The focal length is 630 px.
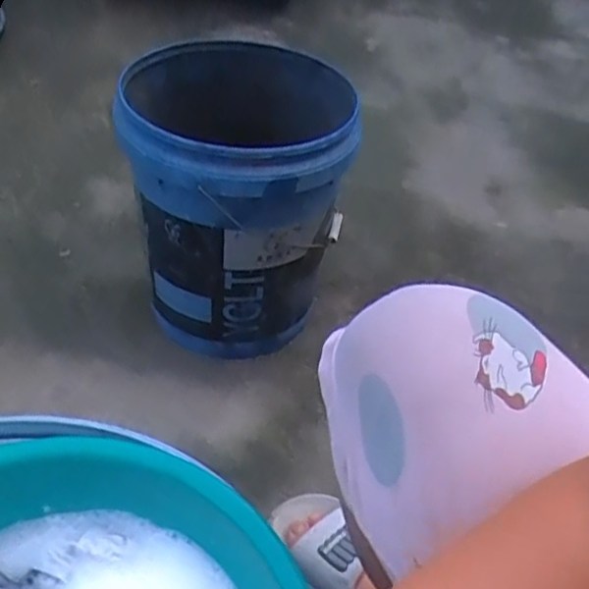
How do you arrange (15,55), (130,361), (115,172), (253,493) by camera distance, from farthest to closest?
(15,55) → (115,172) → (130,361) → (253,493)

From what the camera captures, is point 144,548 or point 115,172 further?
point 115,172

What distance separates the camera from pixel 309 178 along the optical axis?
2.391 ft

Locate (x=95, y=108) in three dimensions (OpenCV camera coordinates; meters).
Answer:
(-0.418, -0.391, 1.329)

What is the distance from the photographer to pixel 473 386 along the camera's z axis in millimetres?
339

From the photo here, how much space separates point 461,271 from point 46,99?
0.970m

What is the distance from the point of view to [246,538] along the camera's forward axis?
442 mm

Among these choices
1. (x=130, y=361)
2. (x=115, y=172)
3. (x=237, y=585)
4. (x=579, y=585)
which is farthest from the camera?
(x=115, y=172)

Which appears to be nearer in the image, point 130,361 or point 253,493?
point 253,493

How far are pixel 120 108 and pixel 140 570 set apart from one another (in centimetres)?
51.1

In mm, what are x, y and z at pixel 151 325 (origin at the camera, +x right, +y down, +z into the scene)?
(-221, 48, 977)

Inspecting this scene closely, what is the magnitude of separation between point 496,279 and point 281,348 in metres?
0.515

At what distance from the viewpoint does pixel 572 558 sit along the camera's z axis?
265 mm

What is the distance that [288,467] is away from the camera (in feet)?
2.789

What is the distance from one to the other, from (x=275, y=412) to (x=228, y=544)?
0.477m

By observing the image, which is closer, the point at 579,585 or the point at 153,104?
the point at 579,585

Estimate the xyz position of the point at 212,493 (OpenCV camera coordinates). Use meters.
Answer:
(-0.059, 0.143, 0.454)

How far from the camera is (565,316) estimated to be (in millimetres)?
1239

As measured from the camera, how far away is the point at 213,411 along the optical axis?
0.890 meters

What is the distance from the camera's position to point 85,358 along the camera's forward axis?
0.944 m

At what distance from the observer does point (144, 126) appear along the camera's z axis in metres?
0.708

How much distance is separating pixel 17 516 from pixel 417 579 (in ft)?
1.089

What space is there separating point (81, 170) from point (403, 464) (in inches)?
41.88
